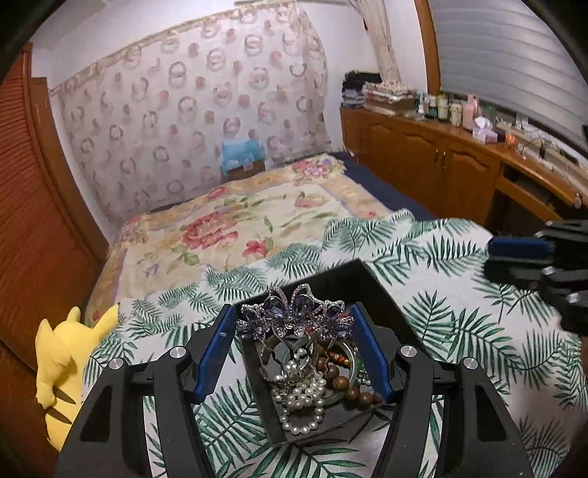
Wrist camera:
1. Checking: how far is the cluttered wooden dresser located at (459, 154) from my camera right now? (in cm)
The cluttered wooden dresser located at (459, 154) sits about 92.1 centimetres away.
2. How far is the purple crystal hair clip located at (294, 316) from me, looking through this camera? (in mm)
Looks like 114 millimetres.
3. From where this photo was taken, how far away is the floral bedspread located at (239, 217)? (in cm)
Approximately 98.5 centimetres.
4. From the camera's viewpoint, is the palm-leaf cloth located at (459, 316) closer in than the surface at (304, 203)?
yep
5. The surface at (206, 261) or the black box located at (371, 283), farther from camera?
It's the surface at (206, 261).
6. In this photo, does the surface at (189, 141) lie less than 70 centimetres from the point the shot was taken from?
nope
